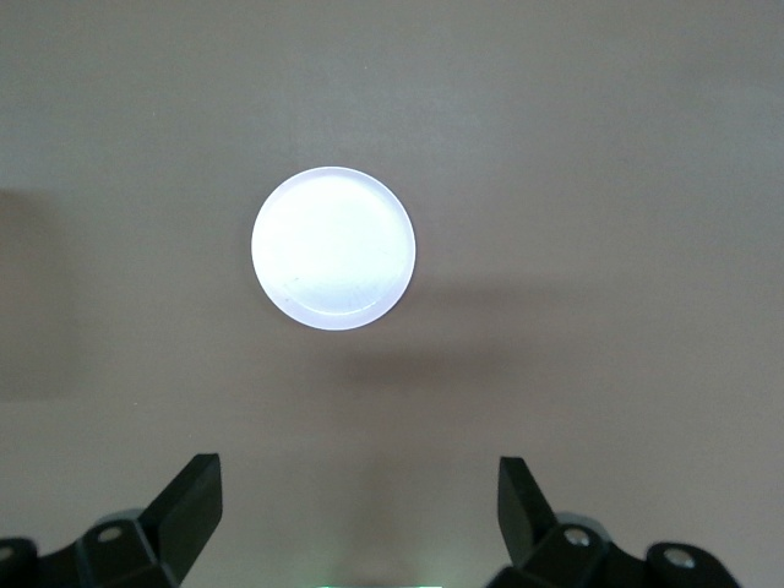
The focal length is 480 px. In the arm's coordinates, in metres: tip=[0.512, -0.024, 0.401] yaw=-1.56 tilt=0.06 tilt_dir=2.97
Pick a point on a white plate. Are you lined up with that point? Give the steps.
White plate: at (333, 248)
Going straight down, the gripper lands at: (386, 287)
Gap right in the image ≈ -0.060 m
Gap up in the image ≈ 0.048 m
Image right, in the arm's axes = (cos(yaw), sin(yaw)) = (cos(-1.56), sin(-1.56)) = (0.011, -1.000)
Image up, in the arm's axes = (-sin(yaw), cos(yaw)) = (1.000, 0.011)
Move = gap right · image right + gap up · image up = -0.060 · (0.011, -1.000) + 0.048 · (1.000, 0.011) = (0.047, 0.061) m
Goal = tip + move = (0.512, -0.024) + (0.047, 0.061) = (0.559, 0.037) m
Length of the move = √(0.047² + 0.061²) = 0.077 m
Lined up (within 0.02 m)? 0.077 ≥ 0.02, so no
